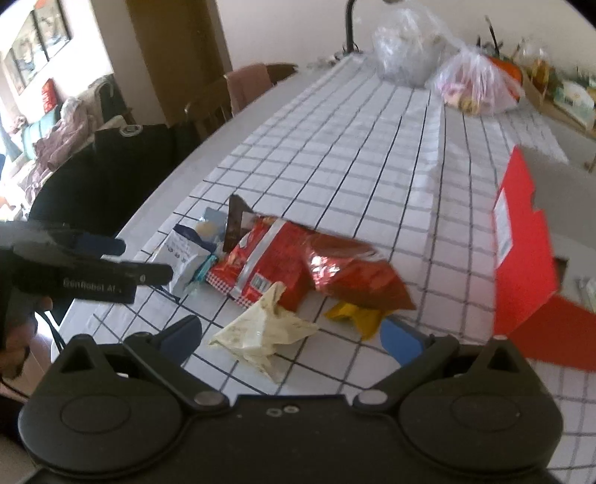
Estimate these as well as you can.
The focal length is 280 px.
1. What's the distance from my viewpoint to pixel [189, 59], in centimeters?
Around 186.8 cm.
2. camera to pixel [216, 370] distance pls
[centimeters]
Depth: 23.4 cm.
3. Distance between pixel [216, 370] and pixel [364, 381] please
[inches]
About 5.2 in apart.
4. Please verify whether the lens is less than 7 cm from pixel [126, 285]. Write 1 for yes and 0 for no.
0
